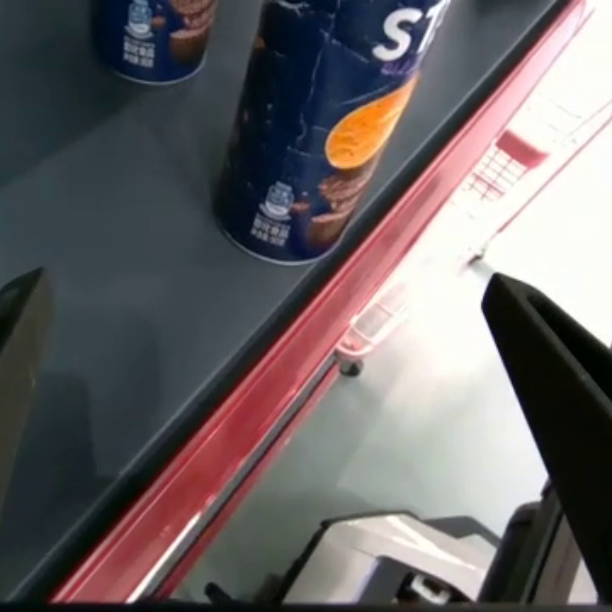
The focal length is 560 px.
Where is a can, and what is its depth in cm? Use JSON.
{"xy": [339, 50], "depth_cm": 17.4}
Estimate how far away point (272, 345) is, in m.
0.24
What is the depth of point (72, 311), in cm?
23.0
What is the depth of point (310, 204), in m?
0.23
